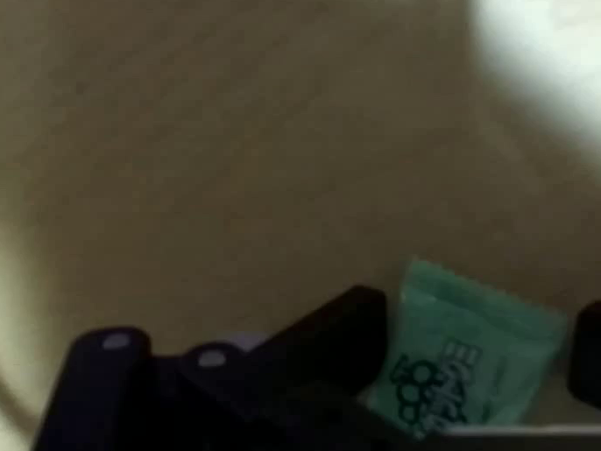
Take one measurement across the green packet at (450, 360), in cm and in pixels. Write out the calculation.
True size ~ 3.4 cm
Opposite edges: (393, 338), (535, 394)
Apparent size = sqrt((535 - 393)**2 + (394 - 338)**2) = 153 px
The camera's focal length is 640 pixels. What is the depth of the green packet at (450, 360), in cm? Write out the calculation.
Depth = focal length * true size / apparent size = 640 * 3.4 / 153 = 14.2 cm
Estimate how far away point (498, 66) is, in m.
0.154
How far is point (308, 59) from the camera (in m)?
0.161
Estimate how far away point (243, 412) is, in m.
0.112
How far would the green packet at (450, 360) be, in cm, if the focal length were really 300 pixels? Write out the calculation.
Depth = focal length * true size / apparent size = 300 * 3.4 / 153 = 6.7 cm
